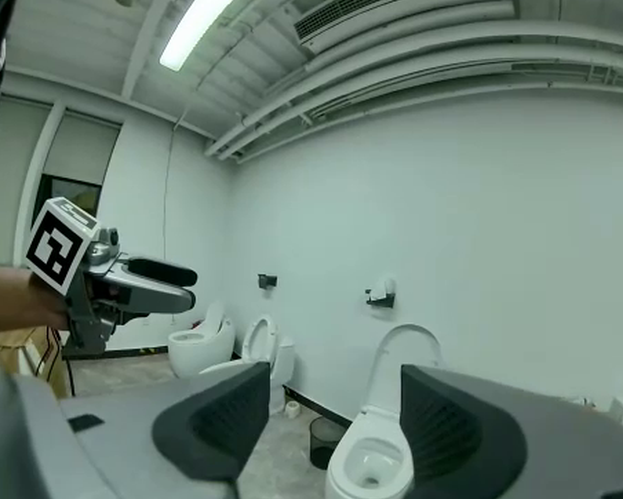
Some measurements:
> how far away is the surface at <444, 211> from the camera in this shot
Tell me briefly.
1.12 meters from the camera.
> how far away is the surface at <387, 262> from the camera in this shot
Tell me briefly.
1.32 meters from the camera.
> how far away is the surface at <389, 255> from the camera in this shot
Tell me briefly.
1.32 meters from the camera.
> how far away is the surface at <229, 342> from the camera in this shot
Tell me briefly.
1.99 meters from the camera.
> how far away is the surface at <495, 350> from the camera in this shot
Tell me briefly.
0.81 meters from the camera.
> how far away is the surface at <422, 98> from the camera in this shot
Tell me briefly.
1.20 meters from the camera.
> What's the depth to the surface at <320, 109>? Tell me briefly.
Approximately 1.72 meters.
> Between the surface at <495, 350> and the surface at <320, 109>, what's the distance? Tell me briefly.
approx 2.24 meters
